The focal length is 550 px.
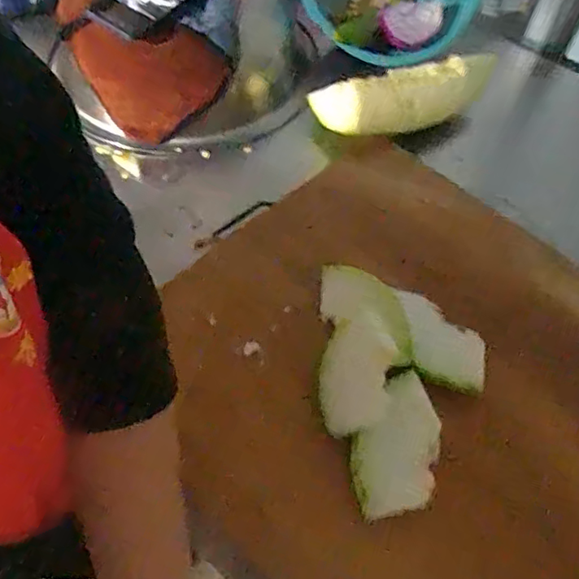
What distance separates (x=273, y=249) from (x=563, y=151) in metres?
0.57

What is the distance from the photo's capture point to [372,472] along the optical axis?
443mm

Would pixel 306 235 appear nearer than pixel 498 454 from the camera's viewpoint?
No

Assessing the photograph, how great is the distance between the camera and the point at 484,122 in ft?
3.04

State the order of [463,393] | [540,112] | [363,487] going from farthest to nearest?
1. [540,112]
2. [463,393]
3. [363,487]

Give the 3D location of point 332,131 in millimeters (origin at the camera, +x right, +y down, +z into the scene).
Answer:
(53, -198, 684)

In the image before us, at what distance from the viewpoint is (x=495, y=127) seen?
0.93 metres

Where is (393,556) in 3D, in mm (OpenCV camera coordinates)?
(80, 204, 417)

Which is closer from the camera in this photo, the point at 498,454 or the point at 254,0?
the point at 498,454

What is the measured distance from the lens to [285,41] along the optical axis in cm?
75.5

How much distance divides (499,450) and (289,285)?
0.25 metres

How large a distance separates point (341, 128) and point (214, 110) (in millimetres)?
158

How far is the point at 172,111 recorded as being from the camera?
2.221 ft

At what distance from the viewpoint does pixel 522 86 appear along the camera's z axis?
0.86 metres

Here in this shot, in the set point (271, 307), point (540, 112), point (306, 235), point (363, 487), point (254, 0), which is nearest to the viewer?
point (363, 487)

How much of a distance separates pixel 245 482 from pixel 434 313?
0.762 feet

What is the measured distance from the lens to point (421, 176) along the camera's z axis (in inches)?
24.91

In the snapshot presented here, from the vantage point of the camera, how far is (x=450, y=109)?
2.278 ft

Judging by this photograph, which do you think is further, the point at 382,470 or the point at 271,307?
the point at 271,307

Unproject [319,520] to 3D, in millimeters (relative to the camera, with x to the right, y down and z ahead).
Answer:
(23, 183, 431)

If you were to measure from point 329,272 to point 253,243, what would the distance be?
0.362 ft

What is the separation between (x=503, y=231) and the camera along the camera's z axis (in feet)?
1.92

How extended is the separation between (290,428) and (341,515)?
0.263 feet
